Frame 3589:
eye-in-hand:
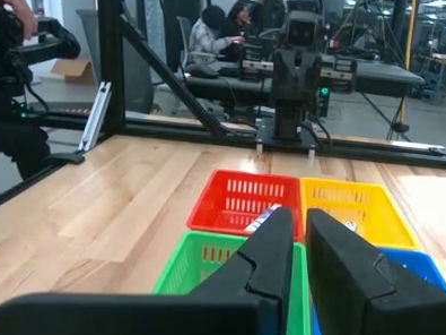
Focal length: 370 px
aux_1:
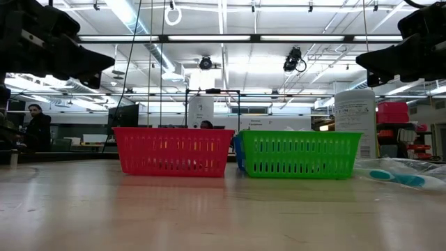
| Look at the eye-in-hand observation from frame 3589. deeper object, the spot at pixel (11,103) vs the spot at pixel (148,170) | The spot at pixel (11,103). |
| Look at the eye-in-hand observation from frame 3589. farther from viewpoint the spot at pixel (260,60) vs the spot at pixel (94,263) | The spot at pixel (260,60). |
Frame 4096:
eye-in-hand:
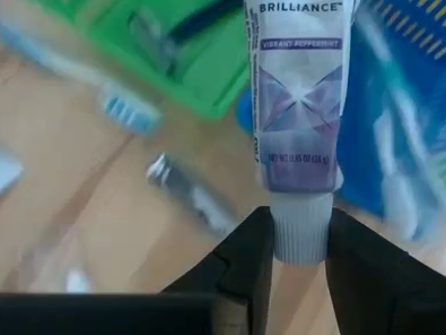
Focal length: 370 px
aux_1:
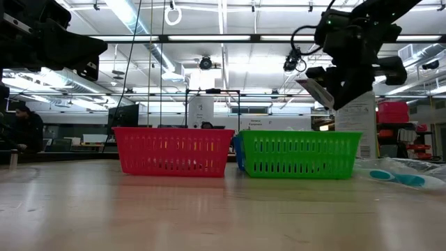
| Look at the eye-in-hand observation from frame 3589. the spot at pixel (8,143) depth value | 81.3cm. |
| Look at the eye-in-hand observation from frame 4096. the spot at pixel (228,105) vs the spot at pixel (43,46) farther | The spot at pixel (43,46). |
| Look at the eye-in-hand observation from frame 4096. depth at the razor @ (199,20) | 23.4cm. |
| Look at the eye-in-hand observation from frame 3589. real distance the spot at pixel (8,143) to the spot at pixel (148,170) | 37.3cm. |
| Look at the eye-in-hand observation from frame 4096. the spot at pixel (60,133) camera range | 22.4cm. |
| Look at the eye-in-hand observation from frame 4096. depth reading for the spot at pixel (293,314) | 21.5cm. |
